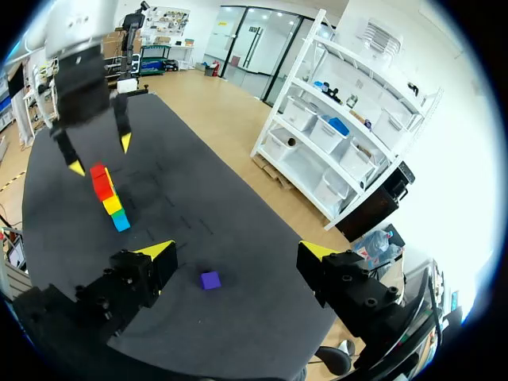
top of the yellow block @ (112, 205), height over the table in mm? 86
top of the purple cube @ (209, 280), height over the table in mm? 30
